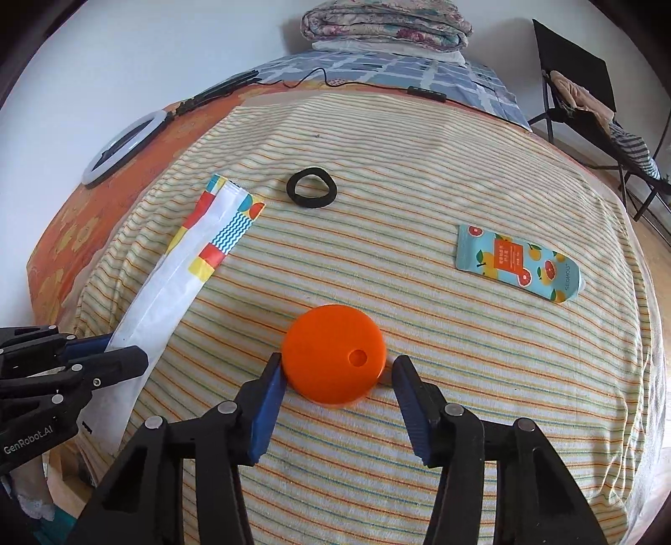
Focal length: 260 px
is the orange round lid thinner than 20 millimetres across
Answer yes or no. No.
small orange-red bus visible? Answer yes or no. No.
